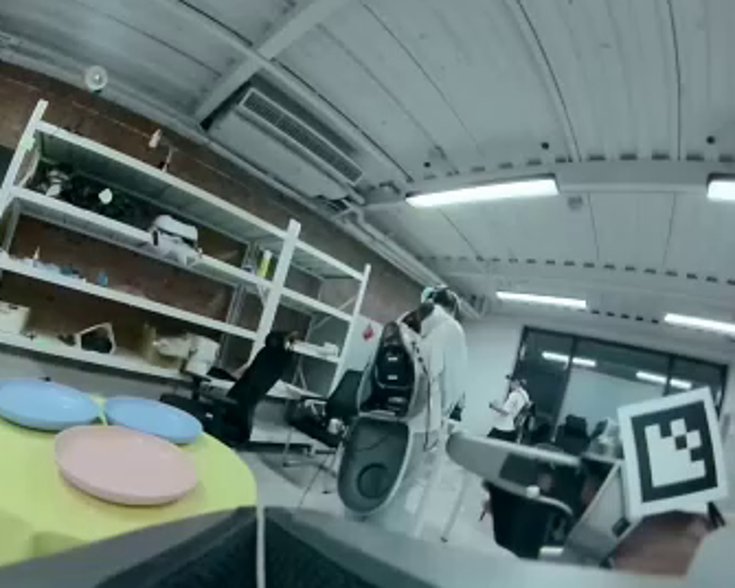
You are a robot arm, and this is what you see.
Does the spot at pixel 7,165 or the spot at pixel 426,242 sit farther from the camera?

spot at pixel 426,242

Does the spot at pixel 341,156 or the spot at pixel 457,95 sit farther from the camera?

spot at pixel 341,156

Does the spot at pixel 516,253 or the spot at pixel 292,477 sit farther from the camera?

spot at pixel 516,253

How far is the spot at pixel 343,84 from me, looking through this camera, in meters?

2.26

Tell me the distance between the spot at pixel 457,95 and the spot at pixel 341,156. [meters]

1.06

